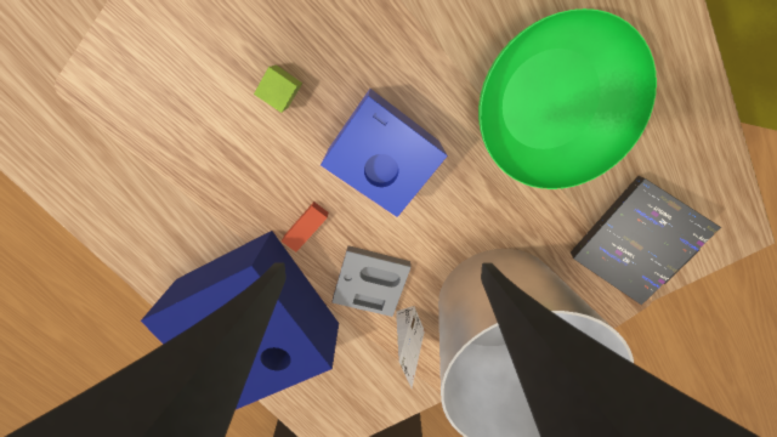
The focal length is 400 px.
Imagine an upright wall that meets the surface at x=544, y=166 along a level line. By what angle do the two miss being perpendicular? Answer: 38°.
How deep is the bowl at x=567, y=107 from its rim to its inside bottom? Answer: 38 millimetres.
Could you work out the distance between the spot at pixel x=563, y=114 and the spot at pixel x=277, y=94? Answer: 286 millimetres.
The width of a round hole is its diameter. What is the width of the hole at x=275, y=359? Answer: 33 millimetres.
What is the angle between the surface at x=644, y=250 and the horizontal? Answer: 20°.
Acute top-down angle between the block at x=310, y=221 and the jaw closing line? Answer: 49°.
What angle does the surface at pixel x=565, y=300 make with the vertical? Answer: 7°.
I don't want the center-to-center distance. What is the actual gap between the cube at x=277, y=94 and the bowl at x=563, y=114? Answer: 170 millimetres.
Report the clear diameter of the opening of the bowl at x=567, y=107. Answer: 159 millimetres.
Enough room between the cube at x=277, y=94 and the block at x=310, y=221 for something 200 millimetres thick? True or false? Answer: False.
